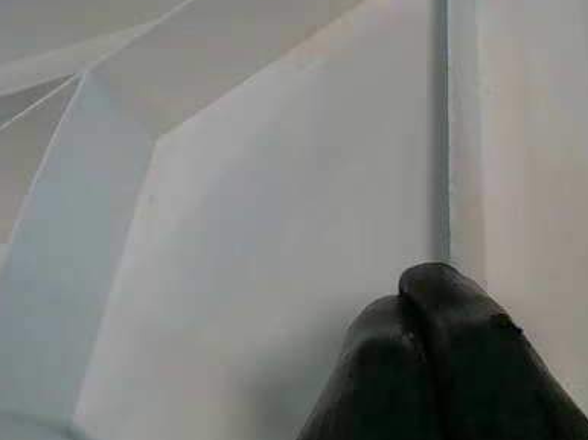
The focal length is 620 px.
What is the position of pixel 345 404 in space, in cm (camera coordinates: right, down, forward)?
(0.6, 2.0, 6.6)

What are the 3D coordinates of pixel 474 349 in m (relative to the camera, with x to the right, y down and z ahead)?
(0.020, 0.014, 0.067)

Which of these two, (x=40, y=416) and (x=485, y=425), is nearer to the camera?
(x=485, y=425)

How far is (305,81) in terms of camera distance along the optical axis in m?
0.198

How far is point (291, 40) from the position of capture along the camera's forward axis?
0.677 ft

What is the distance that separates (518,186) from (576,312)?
0.035 metres

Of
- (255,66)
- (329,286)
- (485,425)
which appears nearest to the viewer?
(485,425)

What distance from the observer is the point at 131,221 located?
20.4cm

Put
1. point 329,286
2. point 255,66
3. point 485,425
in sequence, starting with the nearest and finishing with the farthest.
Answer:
1. point 485,425
2. point 329,286
3. point 255,66

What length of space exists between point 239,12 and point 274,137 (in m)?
0.044

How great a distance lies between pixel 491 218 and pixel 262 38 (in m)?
0.104

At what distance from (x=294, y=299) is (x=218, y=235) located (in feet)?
0.120

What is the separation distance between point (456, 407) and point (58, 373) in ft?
0.455

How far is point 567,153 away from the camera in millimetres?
142

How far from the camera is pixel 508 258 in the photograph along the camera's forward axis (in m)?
0.132

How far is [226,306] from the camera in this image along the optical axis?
16.8 cm

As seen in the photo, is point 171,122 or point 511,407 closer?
point 511,407

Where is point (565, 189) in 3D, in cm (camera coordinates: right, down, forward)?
(6.2, -0.7, 13.7)

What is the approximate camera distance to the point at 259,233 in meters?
0.176

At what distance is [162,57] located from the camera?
20.9 cm

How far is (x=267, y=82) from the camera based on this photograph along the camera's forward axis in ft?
0.675

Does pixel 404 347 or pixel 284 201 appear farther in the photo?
pixel 284 201

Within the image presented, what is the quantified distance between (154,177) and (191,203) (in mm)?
23
